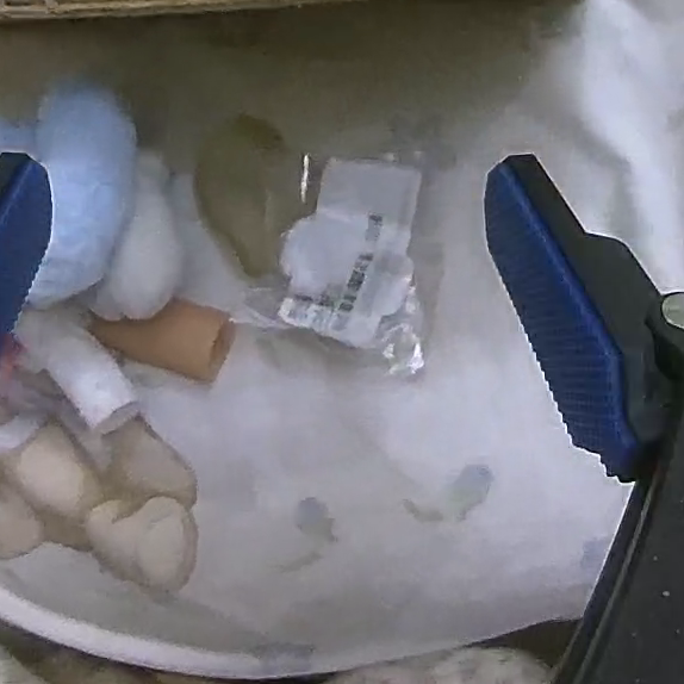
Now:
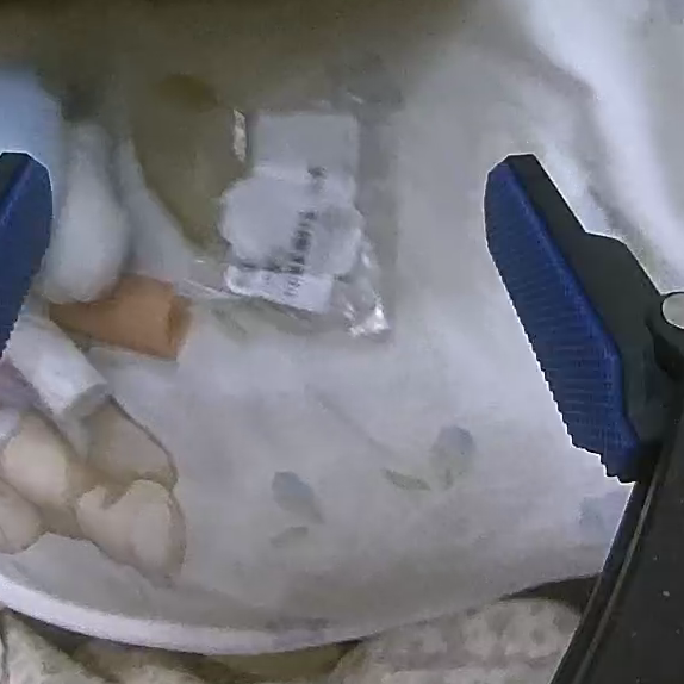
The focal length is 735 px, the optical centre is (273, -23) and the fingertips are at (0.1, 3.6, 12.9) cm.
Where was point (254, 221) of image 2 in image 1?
[314, 258]
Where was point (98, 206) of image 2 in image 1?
[158, 232]
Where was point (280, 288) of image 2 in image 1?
[330, 323]
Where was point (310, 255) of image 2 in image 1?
[361, 295]
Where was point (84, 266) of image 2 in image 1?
[140, 287]
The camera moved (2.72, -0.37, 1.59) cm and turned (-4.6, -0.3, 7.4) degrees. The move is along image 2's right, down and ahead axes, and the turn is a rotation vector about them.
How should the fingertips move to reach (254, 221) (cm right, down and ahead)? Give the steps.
Same point in image 1: (314, 258)
Lens distortion: large, but it mostly cancels out here
Without the rotation = (314, 258) rotated by (4.6, 0.3, -7.4) degrees = (348, 185)
Disparity in x = 348 − 254 = 94 px
Pixels from centre = 348 − 273 = 75 px
Depth = (focal length × move right − pixels from centre × move ahead) / disparity = (735 × 2.72 − 75 × 1.59) / 94 = (1999.2 − 119.25) / 94 = 1879.95 / 94 = 20.0 cm
Right of the camera ≈ -0.5 cm
Down from the camera ≈ 6.9 cm
Offset = (right, down, depth) − fingertips = (-0.5, 6.9, 20.0) − (0.1, 3.6, 12.9) = (-0.6, 3.3, 7.1) cm
Is that point where the fingertips would close? no
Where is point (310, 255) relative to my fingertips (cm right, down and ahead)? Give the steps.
Same point in image 1: (361, 295)
Lens distortion: too large to triangulate
Estimated depth ≈ 18.9 cm
Right of the camera ≈ 1.0 cm
Down from the camera ≈ 7.5 cm
Offset = (right, down, depth) − fingertips = (1.0, 7.5, 18.9) − (0.1, 3.6, 12.9) = (0.9, 3.9, 6.0) cm
Is that point where the fingertips would close? no
